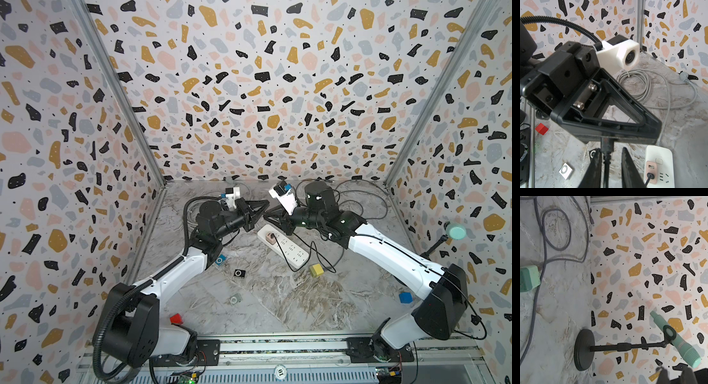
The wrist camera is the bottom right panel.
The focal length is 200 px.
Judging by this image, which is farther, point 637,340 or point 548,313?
point 637,340

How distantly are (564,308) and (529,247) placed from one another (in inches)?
7.26

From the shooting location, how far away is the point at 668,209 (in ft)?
2.462

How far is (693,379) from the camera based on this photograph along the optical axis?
81mm

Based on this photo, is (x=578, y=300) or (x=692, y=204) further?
(x=692, y=204)

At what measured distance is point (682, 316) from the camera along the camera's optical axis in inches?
29.70

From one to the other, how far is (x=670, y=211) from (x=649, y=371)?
587 millimetres

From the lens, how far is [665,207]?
0.755 metres

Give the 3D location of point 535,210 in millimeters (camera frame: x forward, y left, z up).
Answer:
(499, 166, 169)

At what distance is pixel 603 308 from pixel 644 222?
35.4cm

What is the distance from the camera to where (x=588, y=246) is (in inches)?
29.48

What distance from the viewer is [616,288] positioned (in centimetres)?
81.4

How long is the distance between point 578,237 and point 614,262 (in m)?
0.183

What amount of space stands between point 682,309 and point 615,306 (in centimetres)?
25.9

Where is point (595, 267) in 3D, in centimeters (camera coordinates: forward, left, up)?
(83.3, 6.5, 8.4)

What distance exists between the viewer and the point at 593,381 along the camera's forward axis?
2.755 ft

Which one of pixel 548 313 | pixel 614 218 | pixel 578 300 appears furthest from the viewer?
pixel 614 218

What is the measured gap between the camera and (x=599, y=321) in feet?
2.739

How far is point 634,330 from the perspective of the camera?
2.632ft

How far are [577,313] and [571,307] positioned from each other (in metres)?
0.045

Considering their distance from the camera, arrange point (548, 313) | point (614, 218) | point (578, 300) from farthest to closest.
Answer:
point (614, 218)
point (578, 300)
point (548, 313)

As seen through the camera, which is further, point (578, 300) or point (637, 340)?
point (637, 340)

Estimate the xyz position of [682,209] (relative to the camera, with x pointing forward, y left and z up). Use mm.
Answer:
(736, -267, 300)
